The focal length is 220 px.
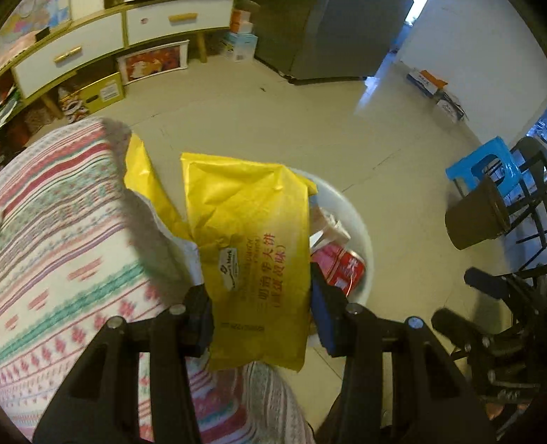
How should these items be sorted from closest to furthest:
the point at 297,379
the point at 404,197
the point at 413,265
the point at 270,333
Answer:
1. the point at 270,333
2. the point at 297,379
3. the point at 413,265
4. the point at 404,197

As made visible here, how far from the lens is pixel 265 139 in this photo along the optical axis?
0.659 metres

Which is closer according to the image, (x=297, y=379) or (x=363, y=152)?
(x=297, y=379)

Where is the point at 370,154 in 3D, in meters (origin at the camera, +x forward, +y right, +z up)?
(0.774, 0.390, 0.264)

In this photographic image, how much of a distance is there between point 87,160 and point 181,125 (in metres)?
0.510

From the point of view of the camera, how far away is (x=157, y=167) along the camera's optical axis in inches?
20.57

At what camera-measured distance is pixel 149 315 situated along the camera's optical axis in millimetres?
133

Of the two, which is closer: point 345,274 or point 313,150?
point 345,274

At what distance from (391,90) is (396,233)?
1.346 m

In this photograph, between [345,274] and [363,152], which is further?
[363,152]

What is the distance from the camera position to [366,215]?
0.630m

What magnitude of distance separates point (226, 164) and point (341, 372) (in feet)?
1.791

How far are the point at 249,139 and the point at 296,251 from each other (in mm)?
612

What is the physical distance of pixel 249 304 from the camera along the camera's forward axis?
3.95 inches

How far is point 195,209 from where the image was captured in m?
0.093

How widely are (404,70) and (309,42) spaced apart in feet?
7.170

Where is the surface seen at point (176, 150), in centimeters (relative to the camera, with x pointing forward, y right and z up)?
(56.1, -28.1, 20.8)

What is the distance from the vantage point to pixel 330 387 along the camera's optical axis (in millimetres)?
397

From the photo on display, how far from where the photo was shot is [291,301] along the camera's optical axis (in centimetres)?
10.2

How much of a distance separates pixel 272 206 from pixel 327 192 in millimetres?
159

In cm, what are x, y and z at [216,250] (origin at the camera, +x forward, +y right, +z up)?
(9.4, -2.5, -1.3)

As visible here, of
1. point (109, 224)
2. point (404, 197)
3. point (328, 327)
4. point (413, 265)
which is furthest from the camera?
point (404, 197)

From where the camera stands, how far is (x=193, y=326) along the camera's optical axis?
7.1 cm
